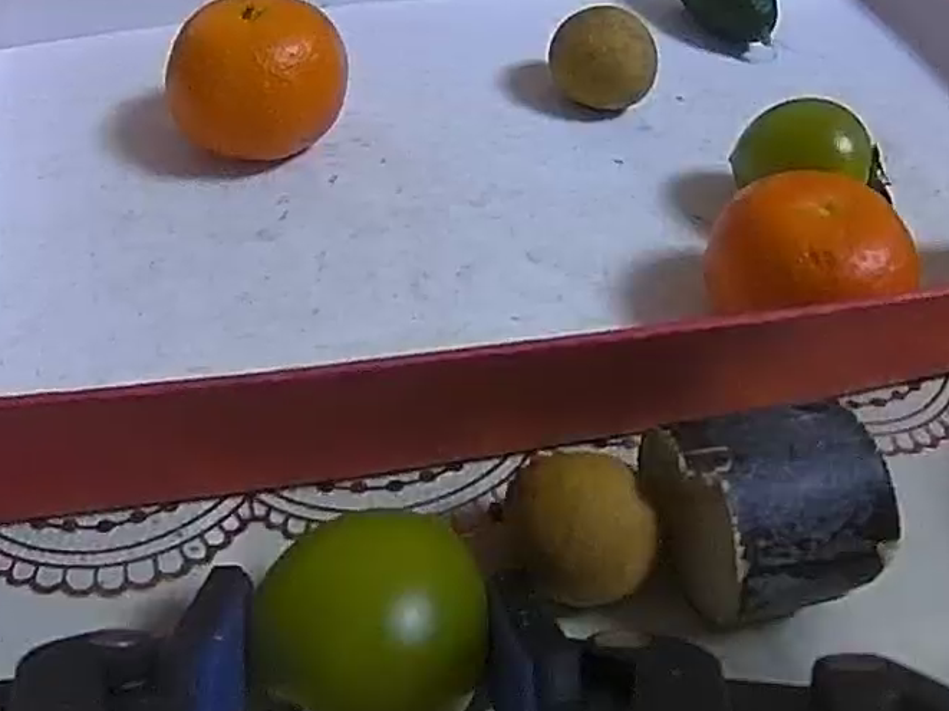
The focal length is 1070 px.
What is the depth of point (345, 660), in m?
0.138
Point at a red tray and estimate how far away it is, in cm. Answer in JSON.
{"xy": [549, 408], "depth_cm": 18.7}
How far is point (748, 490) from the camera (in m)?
0.156
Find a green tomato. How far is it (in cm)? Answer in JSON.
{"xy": [372, 624], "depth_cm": 13.9}
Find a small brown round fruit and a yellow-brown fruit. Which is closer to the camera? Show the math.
Small brown round fruit: pixel (602, 59), depth ≈ 27.1 cm
Yellow-brown fruit: pixel (580, 526), depth ≈ 16.3 cm
Depths: 16.3 < 27.1
Closer: yellow-brown fruit
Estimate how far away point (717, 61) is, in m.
0.311
